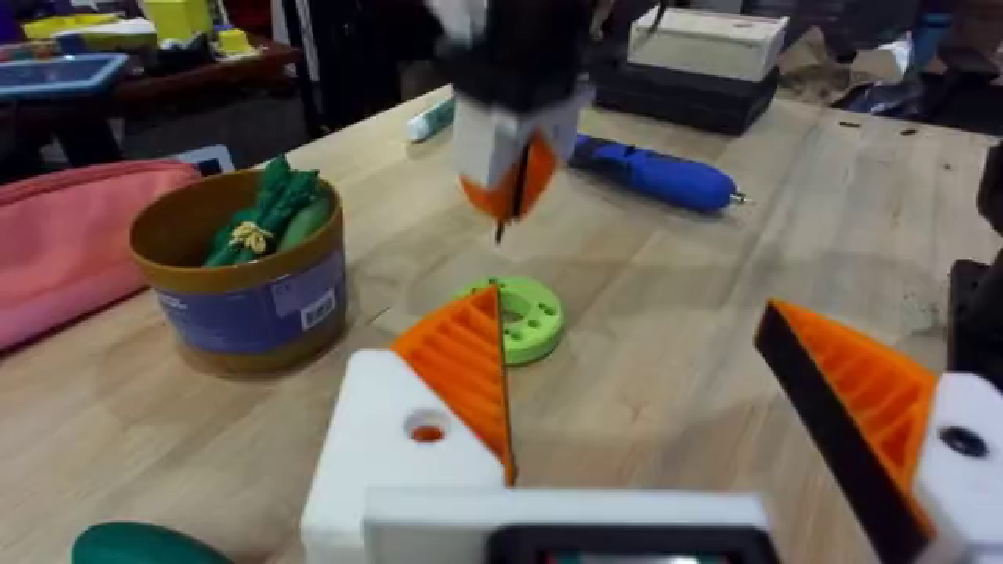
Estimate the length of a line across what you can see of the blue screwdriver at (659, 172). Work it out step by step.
True size ≈ 4.3 cm
Endpoints: (653, 195), (665, 155)
Apparent size = √((665 - 653)² + (195 - 155)²) = 42 px
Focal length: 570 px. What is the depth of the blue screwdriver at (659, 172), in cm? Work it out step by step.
Distance = focal length × true size / apparent size = 570 × 4.3 / 42 = 58.4 cm
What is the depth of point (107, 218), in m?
0.46
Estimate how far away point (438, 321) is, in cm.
18.1
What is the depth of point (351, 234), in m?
0.56
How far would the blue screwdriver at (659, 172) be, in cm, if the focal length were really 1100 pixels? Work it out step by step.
Distance = focal length × true size / apparent size = 1100 × 4.3 / 42 = 112.6 cm
